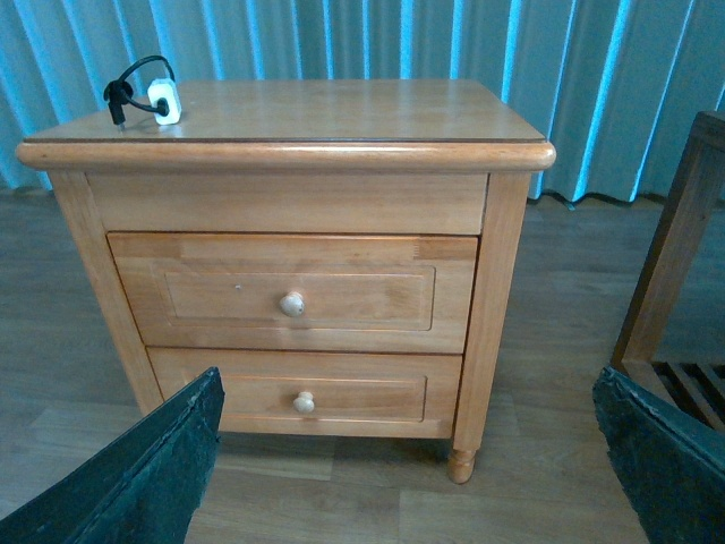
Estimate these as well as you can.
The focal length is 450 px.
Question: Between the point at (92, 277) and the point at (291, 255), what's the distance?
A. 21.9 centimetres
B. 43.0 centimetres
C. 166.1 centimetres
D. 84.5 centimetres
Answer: A

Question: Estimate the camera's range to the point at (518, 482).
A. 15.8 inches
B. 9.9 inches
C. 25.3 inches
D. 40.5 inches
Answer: C

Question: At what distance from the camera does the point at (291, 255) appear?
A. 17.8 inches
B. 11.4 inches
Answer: A

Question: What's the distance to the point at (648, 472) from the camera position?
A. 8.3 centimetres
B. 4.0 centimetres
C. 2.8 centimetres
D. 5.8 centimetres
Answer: A

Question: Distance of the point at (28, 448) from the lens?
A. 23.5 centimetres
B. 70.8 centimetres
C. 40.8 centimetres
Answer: B

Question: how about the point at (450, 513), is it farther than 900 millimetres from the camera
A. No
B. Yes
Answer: A

